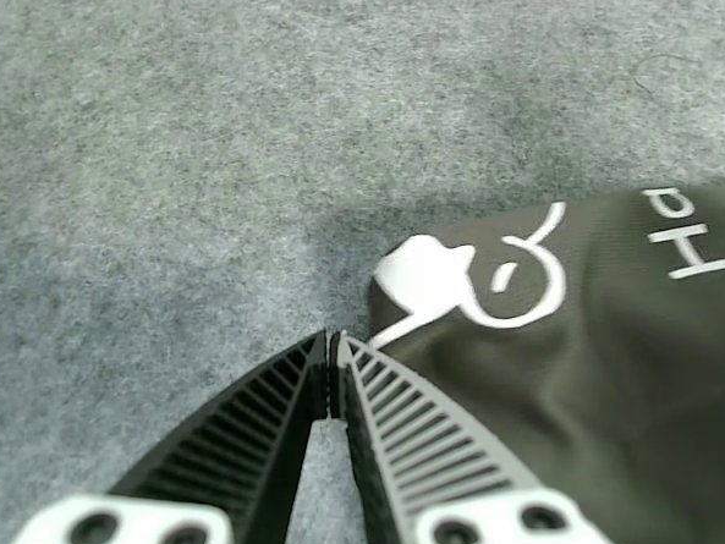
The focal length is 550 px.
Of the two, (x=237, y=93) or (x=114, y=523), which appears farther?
(x=237, y=93)

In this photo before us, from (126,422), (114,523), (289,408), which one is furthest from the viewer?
(126,422)

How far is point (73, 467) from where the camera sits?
169 millimetres

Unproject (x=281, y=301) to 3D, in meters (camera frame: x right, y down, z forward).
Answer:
(-0.027, 0.010, 0.188)

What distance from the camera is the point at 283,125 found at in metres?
0.207

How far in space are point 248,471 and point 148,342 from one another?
107 millimetres

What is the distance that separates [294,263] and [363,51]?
9.3 centimetres

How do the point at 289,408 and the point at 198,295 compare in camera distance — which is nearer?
the point at 289,408

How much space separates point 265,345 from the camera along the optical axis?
184mm

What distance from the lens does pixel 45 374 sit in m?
0.176

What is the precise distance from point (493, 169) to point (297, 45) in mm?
90

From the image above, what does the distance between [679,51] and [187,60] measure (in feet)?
0.667

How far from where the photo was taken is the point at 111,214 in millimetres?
189

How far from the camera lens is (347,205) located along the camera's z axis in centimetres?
20.1

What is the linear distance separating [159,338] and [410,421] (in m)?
0.114

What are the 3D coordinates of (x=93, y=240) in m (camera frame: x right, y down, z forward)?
(-0.092, -0.011, 0.188)

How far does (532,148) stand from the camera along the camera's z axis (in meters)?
0.218

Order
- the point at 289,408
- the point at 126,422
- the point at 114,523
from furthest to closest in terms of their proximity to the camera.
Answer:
the point at 126,422
the point at 289,408
the point at 114,523

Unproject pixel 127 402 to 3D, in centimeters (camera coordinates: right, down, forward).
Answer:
(-7.5, 4.2, 17.6)

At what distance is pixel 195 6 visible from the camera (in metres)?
0.216

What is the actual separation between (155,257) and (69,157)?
0.158ft

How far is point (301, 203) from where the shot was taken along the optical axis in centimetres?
19.9

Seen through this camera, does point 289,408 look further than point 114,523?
Yes
